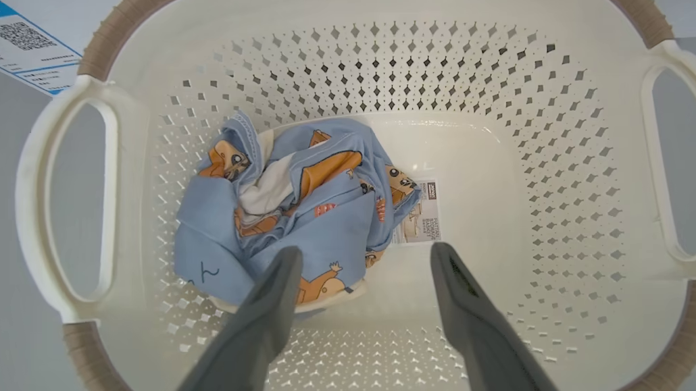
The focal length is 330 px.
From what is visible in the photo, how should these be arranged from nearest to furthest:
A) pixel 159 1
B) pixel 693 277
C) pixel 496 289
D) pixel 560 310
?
pixel 693 277, pixel 159 1, pixel 560 310, pixel 496 289

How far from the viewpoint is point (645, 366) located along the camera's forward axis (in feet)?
0.429

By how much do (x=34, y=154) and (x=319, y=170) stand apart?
5.51 inches

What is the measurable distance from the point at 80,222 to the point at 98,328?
0.630 ft

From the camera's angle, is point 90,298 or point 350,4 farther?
point 350,4

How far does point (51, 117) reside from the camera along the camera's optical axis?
14.0 cm

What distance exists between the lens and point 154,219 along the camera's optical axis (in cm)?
19.5

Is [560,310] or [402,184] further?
[402,184]

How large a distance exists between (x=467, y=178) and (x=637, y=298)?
14.7 cm

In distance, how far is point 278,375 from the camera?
18.8 cm

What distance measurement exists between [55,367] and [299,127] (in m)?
0.279

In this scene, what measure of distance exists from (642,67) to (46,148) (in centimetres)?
26.9

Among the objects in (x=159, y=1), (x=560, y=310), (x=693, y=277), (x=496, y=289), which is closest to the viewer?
(x=693, y=277)

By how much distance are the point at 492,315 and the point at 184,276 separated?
184mm

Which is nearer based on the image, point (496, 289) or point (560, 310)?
point (560, 310)

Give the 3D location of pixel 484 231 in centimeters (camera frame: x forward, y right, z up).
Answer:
(26.7, 11.2, -3.0)

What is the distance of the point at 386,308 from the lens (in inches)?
10.21

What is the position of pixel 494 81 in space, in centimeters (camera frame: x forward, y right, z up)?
(23.9, 10.9, 8.4)

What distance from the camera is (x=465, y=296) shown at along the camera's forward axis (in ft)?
0.257

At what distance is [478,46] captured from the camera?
213 mm

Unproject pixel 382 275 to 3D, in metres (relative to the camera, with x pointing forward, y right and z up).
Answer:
(0.265, 0.027, -0.065)

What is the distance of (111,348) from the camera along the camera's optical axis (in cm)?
15.4

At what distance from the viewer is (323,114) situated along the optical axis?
276mm
